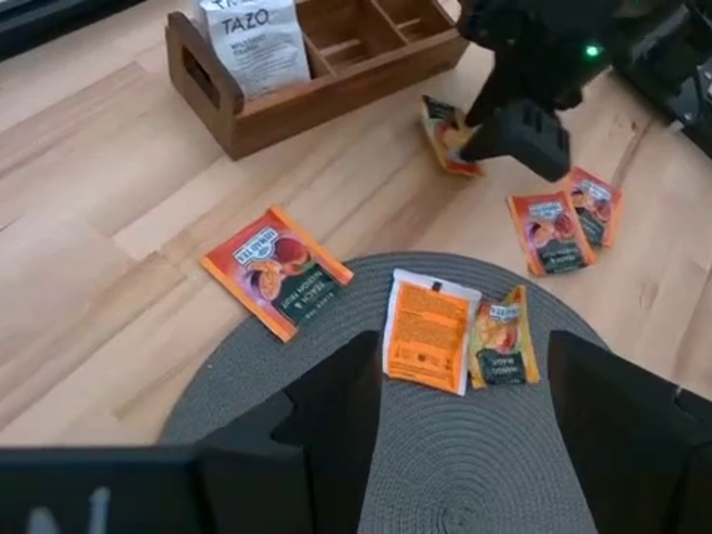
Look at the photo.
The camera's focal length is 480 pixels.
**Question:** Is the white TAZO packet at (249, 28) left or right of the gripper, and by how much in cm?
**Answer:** Left by 12.4 cm

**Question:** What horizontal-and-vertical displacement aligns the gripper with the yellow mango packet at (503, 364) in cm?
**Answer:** Right by 4.8 cm, down by 12.9 cm

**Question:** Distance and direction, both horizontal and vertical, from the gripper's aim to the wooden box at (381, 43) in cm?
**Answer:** Left by 4.6 cm, up by 9.8 cm

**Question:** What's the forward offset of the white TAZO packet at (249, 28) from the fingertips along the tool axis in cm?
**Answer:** 24.7 cm

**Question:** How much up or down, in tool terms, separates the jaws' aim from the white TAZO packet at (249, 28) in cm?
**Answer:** Up by 9.8 cm

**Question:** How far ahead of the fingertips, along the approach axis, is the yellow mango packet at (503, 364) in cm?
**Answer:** 21.2 cm

